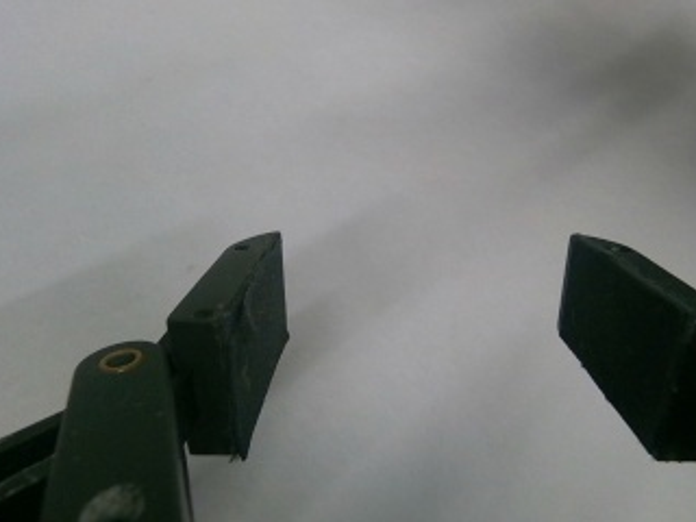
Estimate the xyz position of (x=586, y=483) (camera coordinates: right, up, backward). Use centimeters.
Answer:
(7.6, -7.1, -14.5)

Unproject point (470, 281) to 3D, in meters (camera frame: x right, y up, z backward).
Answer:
(0.043, -0.007, -0.161)

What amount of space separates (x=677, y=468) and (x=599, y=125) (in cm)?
15.3

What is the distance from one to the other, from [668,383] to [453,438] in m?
0.08

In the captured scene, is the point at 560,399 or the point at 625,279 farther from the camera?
the point at 560,399

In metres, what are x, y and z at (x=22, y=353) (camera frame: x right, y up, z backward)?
(-0.076, -0.022, -0.114)

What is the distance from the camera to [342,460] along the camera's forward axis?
0.412 ft

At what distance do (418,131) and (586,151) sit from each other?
0.286 ft

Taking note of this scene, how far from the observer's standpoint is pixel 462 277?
16.1cm

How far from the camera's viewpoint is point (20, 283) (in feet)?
0.39

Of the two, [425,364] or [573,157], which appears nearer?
[425,364]

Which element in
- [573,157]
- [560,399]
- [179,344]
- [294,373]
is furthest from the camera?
[573,157]

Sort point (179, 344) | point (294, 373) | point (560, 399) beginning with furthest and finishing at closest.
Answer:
point (560, 399)
point (294, 373)
point (179, 344)

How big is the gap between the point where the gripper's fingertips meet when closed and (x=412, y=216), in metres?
0.06

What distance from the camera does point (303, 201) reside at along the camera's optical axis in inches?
6.03

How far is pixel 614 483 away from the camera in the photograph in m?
0.15

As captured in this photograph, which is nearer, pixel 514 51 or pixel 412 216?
pixel 412 216

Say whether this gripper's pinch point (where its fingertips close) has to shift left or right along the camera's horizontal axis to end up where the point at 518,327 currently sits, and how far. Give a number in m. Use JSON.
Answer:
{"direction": "right", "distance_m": 0.042}

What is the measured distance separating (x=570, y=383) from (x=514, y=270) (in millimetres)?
43

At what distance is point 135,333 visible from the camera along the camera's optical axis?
12.3cm

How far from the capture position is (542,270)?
174mm

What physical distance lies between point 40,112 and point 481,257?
0.14 meters

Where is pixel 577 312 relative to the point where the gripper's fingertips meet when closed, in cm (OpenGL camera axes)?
(3.4, -0.5, 1.0)

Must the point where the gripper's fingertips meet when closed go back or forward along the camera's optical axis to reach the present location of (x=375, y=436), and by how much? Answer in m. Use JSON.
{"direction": "forward", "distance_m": 0.019}

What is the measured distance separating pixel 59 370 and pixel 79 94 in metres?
0.08

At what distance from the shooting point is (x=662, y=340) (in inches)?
2.88

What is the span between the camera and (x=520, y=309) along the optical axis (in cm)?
16.3
